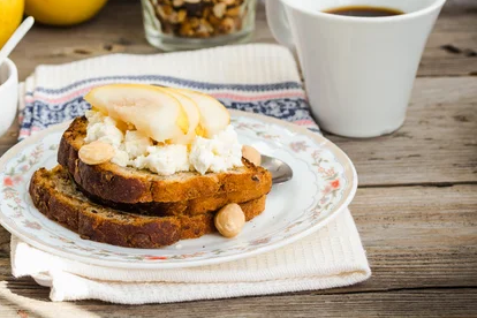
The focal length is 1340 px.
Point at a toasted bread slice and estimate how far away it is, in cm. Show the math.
Position in the image: (112, 220)
Endpoints: (31, 197), (262, 211)
Size in the image = sqrt((262 - 31)^2 + (211 - 197)^2) = 231 px
True size ≈ 11.3 cm
Distance from the camera = focal length * true size / size in the image = 1340 * 11.3 / 231 = 65.5 cm
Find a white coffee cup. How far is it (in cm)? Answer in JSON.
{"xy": [356, 45], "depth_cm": 74.9}
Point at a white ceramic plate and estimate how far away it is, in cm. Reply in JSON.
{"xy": [258, 235], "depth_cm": 65.2}
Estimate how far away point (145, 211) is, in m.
0.660
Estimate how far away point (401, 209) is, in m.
0.700
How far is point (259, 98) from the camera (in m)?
0.825
